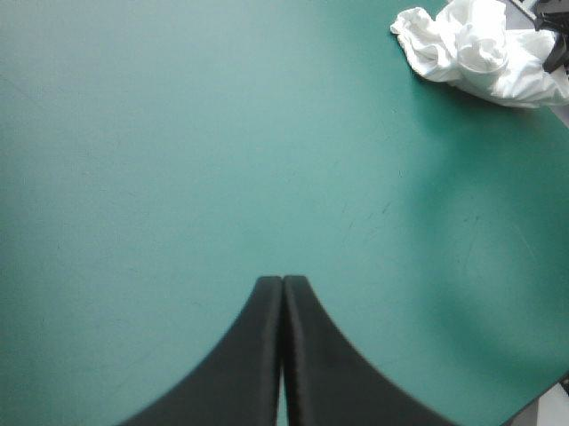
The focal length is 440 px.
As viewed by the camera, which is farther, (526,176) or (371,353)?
(526,176)

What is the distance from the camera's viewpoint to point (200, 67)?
0.530m

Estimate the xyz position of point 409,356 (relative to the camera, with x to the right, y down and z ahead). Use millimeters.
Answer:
(116, 150, 401)

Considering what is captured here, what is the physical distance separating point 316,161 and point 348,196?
0.055 metres

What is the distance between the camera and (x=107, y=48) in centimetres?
50.0

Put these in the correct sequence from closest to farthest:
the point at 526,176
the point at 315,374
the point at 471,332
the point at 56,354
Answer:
the point at 315,374 → the point at 56,354 → the point at 471,332 → the point at 526,176

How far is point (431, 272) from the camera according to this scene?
464 millimetres

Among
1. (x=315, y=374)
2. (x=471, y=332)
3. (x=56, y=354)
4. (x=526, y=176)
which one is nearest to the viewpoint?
(x=315, y=374)

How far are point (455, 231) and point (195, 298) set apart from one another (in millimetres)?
310

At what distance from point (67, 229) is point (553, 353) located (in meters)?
0.482

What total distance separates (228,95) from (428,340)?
33.9cm

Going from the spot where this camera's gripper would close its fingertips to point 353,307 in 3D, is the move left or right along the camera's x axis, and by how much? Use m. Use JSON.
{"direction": "right", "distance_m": 0.066}

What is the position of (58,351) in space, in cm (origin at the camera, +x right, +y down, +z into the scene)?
(-15.9, 11.5, 31.7)

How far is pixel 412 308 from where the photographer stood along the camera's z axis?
1.413 feet

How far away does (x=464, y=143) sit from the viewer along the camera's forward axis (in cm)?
61.0

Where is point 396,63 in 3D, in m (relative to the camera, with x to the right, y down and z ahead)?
(0.177, -0.195, 0.673)

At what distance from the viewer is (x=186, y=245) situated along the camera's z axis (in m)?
0.392

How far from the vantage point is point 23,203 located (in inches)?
14.52

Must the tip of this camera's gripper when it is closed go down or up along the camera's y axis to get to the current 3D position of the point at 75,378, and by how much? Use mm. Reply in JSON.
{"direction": "down", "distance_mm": 100}

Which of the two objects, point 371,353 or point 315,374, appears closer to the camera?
point 315,374

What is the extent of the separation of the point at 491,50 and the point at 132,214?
505 mm

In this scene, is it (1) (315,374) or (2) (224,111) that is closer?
(1) (315,374)

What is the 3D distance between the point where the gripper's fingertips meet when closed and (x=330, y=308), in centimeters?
29.6

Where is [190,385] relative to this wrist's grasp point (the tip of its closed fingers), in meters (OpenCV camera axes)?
(-0.016, -0.001, -0.051)

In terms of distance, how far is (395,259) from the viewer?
0.458 meters

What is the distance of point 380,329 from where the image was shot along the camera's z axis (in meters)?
0.406

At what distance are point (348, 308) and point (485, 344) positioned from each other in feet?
0.475
